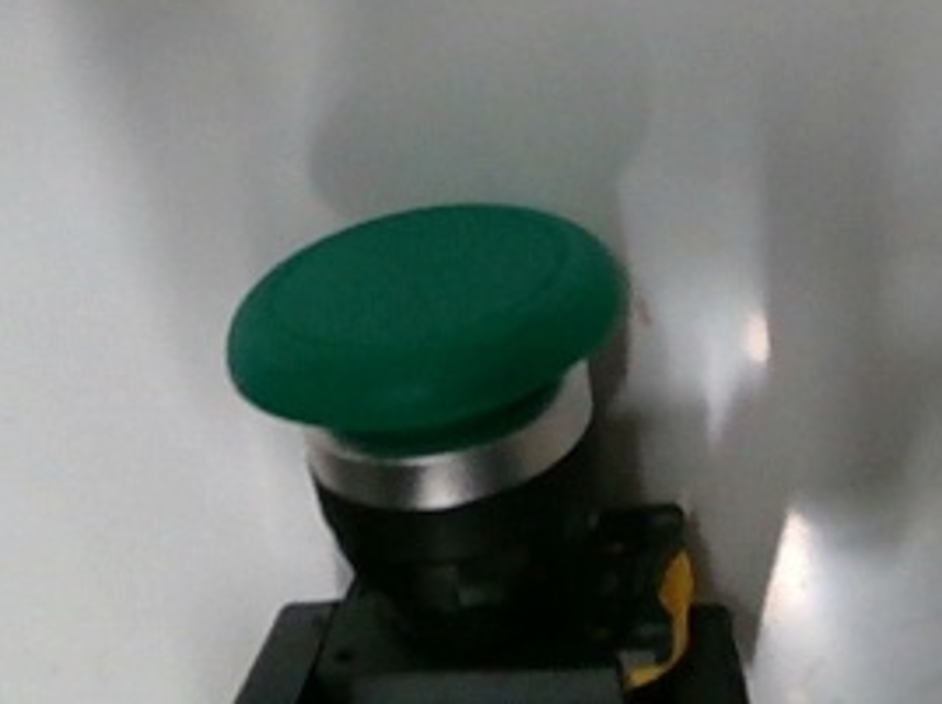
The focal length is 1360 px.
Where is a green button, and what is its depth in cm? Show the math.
Position in the image: (418, 334)
Opposite edges: (229, 369), (624, 290)
Size in pixels = √((624 − 229)² + (369 − 290)²) = 403 px
Actual size ≈ 3.8 cm
Depth = focal length × actual size ÷ size in pixels = 1360 × 3.8 ÷ 403 = 12.8 cm
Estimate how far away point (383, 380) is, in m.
0.121
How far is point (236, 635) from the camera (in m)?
0.175
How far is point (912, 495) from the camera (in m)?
0.154
